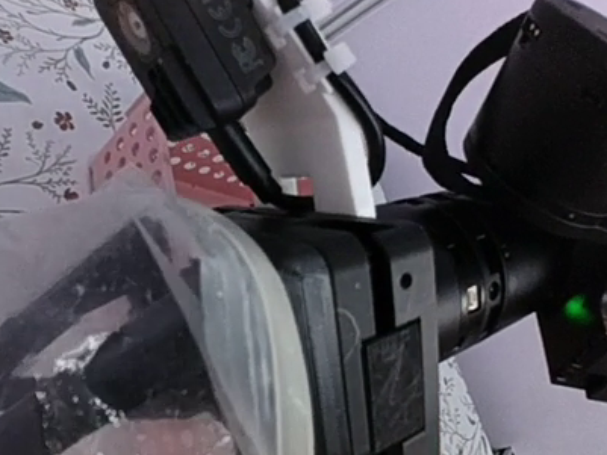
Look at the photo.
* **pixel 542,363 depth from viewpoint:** 68 cm
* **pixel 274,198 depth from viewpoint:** 14 cm
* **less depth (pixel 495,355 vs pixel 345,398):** pixel 345,398
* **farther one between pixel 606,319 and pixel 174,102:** pixel 606,319
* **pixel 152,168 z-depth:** 28 cm
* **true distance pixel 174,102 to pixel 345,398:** 8 cm
